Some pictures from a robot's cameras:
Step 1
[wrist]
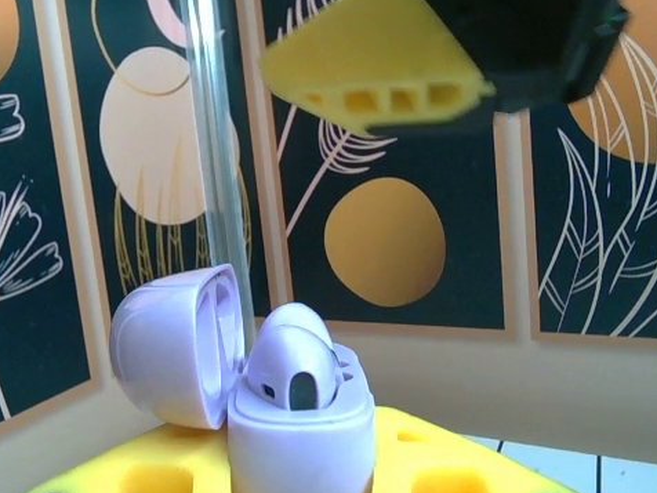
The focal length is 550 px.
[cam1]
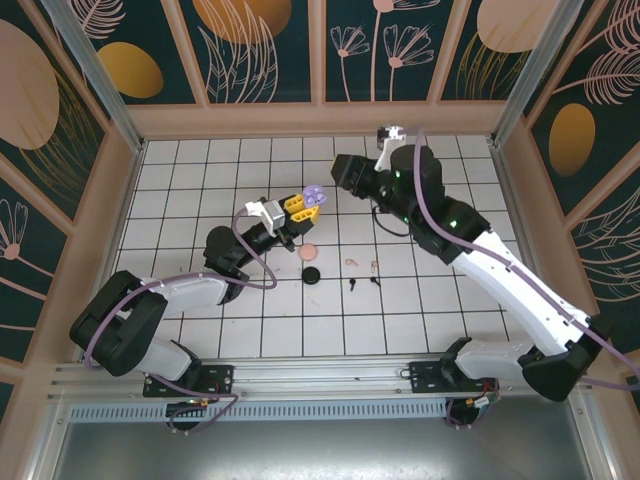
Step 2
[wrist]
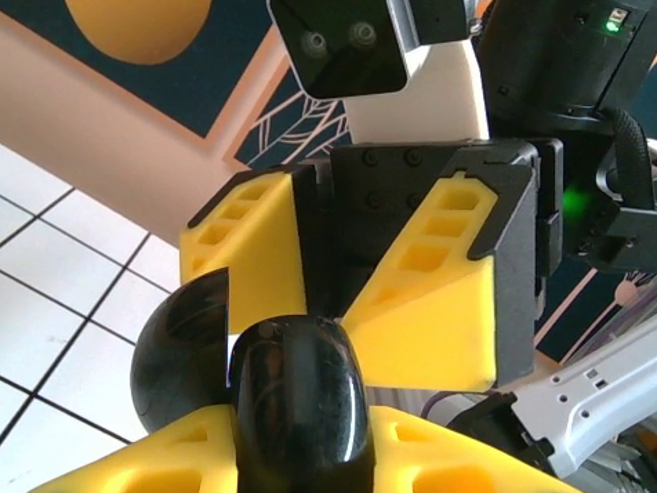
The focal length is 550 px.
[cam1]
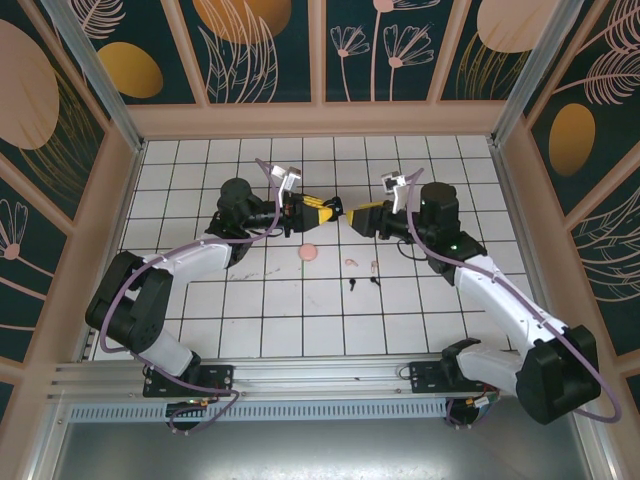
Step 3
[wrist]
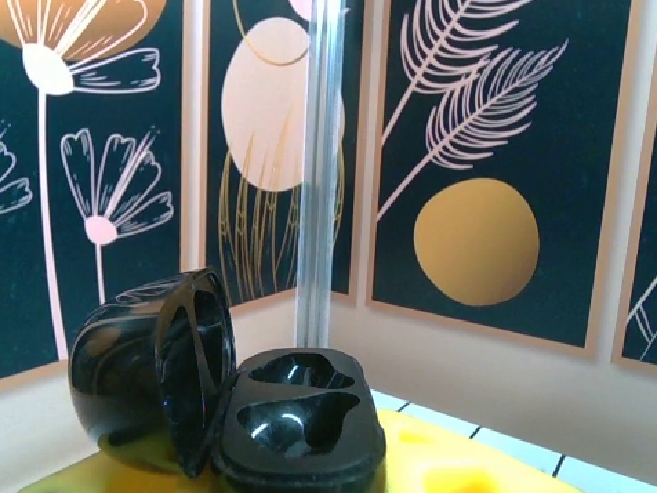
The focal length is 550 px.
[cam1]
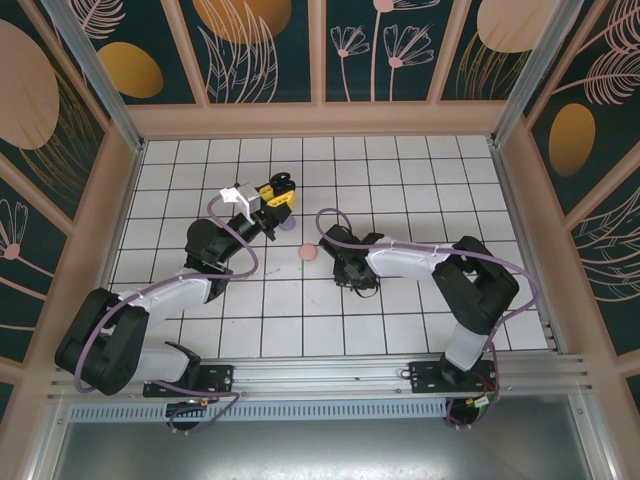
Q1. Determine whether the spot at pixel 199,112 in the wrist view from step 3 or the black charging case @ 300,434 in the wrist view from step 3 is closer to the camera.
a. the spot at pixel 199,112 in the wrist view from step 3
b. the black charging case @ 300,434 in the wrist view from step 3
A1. b

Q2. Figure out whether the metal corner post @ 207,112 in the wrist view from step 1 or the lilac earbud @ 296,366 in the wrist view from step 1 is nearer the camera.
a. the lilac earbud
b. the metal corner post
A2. a

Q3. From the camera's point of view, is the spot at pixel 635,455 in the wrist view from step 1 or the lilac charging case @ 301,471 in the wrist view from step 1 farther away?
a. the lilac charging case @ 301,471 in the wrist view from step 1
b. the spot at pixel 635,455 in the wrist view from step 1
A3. b

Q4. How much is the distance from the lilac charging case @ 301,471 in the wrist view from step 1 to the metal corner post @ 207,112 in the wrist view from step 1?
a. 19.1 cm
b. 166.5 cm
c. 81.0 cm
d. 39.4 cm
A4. c

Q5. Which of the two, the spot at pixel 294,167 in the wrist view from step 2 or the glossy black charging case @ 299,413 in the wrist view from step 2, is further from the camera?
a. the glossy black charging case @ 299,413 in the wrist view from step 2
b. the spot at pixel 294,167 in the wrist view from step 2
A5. b

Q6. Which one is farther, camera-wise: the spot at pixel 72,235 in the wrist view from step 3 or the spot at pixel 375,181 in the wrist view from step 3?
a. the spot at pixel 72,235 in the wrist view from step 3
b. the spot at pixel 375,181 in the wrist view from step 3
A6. b

